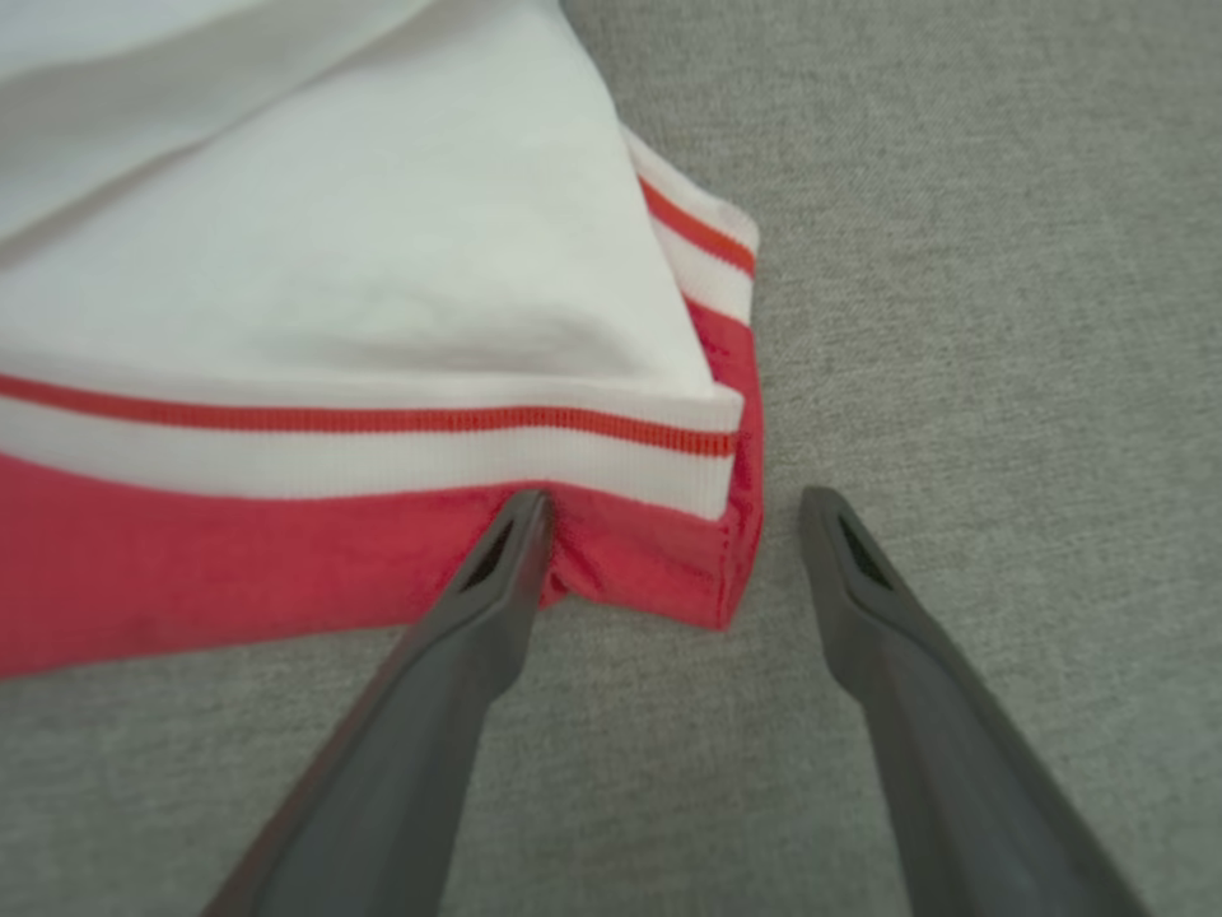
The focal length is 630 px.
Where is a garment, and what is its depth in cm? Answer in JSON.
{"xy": [194, 424], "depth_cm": 9.0}
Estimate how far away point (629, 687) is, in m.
0.10
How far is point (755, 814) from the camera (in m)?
0.09
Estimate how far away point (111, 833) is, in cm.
8.6
